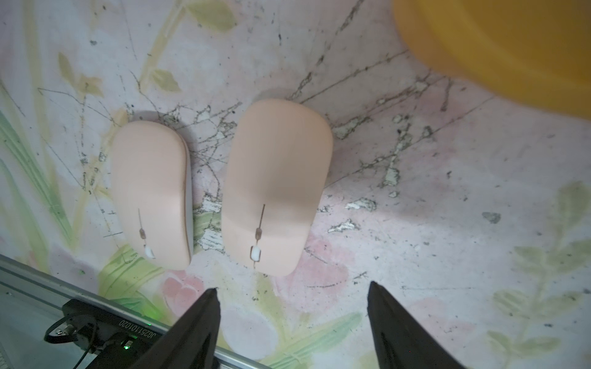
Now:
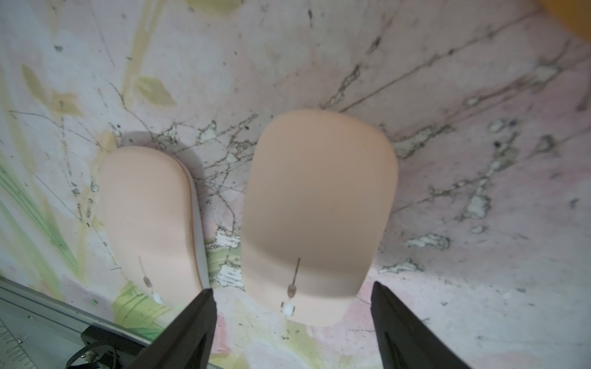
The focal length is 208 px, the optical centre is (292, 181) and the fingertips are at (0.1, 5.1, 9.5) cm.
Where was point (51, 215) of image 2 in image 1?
[55, 183]
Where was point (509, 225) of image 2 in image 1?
[412, 190]
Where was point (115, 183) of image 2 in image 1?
[126, 148]
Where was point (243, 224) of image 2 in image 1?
[225, 190]
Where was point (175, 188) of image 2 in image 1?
[175, 154]
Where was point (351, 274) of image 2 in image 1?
[301, 220]
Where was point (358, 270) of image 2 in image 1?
[307, 219]
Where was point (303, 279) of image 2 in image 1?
[267, 226]
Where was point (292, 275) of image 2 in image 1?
[258, 220]
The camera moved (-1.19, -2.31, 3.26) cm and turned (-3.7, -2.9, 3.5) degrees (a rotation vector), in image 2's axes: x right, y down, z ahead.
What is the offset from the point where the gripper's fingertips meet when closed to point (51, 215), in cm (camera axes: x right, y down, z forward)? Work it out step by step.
Match in image 1: (55, 183)
Lens distortion: small, but non-square pixels can throw off triangulation
Estimated depth ≈ 16.5 cm
Right of the camera = (x - centre x) × depth / focal length = (51 - 292) × 16.5 / 208 = -19.1 cm
Down from the camera = (y - centre y) × depth / focal length = (215 - 181) × 16.5 / 208 = 2.7 cm
From the fingertips = (right, down, depth) - fingertips = (-19.1, 2.7, 16.5) - (0.1, 5.1, 9.5) = (-19.2, -2.4, 7.0) cm
Between the fingers? no
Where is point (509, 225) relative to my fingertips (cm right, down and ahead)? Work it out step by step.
Match in image 1: (412, 190)
Lens distortion: small
Corrected for the turn = (412, 190) rotated by (3.7, 2.9, -3.5) degrees = (426, 169)
Parallax in x = 426 - 509 = -83 px
Pixels from centre = 426 - 292 = 134 px
Depth = (focal length × move right - pixels from centre × move ahead) / parallax = (208 × (-1.19) - 134 × 3.26) / (-83) = (-247.52 - 436.84) / (-83) = -684.36 / (-83) = 8.2 cm
Right of the camera ≈ 8.6 cm
Down from the camera ≈ 1.6 cm
From the fingertips = (right, down, depth) - fingertips = (8.6, 1.6, 8.2) - (0.1, 5.1, 9.5) = (8.5, -3.5, -1.3) cm
Between the fingers? no
